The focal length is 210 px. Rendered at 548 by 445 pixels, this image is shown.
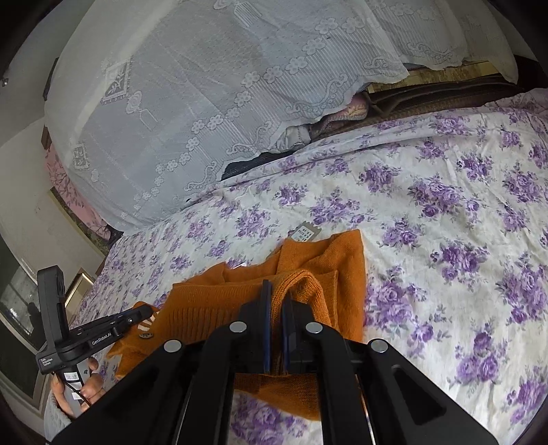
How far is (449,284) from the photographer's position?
13.7 cm

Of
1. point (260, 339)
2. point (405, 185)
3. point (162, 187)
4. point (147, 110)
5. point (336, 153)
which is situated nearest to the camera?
point (260, 339)

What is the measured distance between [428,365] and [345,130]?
1.559ft

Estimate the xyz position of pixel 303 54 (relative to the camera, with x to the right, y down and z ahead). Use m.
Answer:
(0.060, -0.382, 0.330)

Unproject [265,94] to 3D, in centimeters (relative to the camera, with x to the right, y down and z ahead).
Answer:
(-2.6, -33.3, 43.0)

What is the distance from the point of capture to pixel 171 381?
0.048m

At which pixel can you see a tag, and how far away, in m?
(304, 234), 0.292 m

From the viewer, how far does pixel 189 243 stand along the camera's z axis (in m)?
0.452

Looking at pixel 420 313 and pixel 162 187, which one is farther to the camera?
pixel 162 187

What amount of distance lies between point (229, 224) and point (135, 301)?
1.015 ft

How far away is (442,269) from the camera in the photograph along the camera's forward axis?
151 mm

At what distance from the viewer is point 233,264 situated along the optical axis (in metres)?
0.343

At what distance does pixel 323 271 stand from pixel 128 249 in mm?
958

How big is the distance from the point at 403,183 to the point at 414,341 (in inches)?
7.65

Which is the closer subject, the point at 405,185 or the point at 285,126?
the point at 405,185

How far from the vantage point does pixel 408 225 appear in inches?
8.37

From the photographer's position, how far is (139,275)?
0.486m

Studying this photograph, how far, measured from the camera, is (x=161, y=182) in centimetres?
68.2
